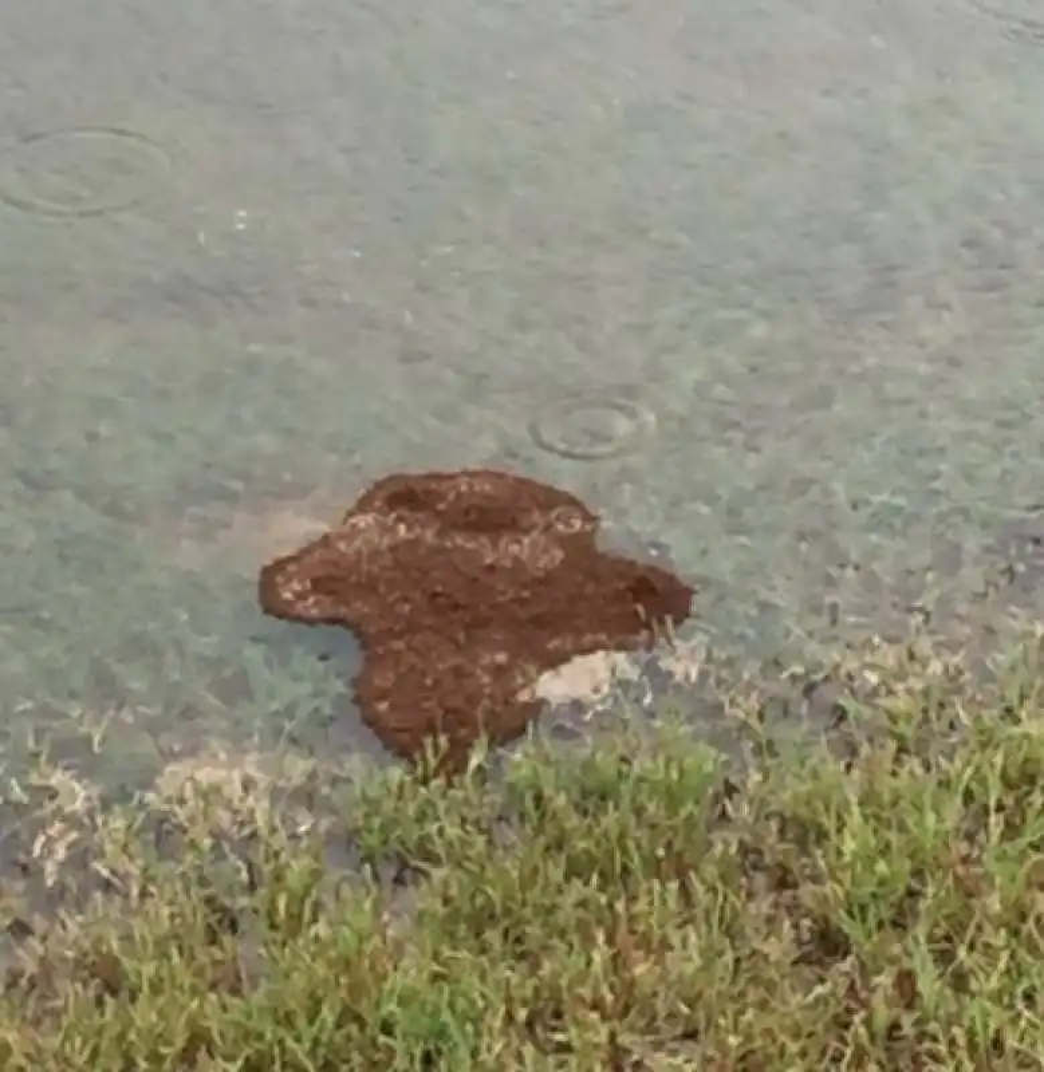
[request] How long does the brown floating mass at (469,602) measure from end to end, in metres?
[reply] 0.30m
[request] How far is the brown floating mass at (469,602) from where the picture was taken, in metres?
[reply] 2.06m
